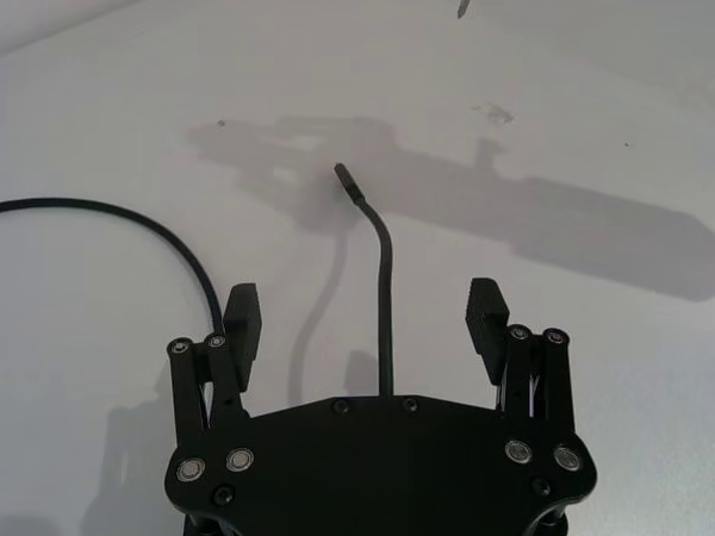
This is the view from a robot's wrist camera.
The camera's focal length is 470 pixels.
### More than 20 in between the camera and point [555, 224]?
no

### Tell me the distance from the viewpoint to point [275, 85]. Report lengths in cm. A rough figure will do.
36

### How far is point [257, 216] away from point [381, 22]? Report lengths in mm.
256

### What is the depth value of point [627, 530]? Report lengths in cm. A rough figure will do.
21

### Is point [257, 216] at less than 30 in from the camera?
yes

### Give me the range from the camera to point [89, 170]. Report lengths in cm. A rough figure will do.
30

